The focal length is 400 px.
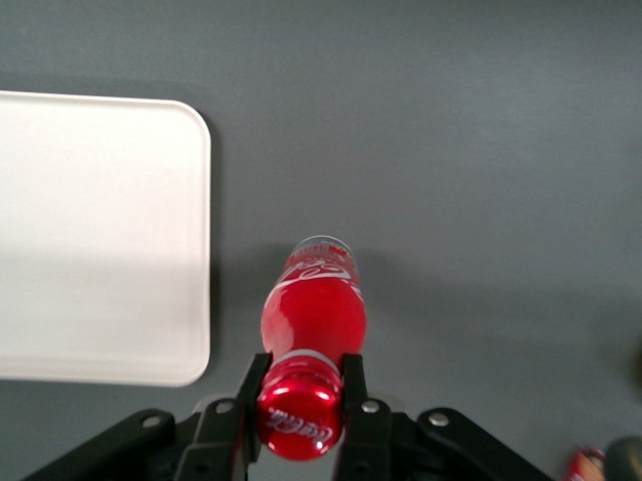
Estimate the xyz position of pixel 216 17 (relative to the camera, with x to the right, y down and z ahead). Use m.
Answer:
(-0.088, -0.188, 0.332)

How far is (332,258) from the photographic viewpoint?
0.23 m

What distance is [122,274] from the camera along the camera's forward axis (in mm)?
361

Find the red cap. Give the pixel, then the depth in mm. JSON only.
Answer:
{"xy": [297, 406], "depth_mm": 124}

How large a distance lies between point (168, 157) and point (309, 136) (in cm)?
12.4

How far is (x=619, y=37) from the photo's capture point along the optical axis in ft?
1.09

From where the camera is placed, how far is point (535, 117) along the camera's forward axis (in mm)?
342

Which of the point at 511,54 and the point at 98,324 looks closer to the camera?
the point at 511,54

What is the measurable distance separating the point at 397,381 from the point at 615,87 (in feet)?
1.07

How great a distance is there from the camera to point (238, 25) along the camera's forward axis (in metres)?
0.33

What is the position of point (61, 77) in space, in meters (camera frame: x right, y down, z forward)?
(-0.223, -0.140, 0.339)

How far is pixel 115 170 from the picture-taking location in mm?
348

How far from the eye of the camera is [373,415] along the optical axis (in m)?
0.10

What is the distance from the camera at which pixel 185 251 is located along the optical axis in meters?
0.36

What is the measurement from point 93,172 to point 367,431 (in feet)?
1.13

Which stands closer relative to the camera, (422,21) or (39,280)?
(422,21)

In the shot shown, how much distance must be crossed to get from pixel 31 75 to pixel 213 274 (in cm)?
23.0
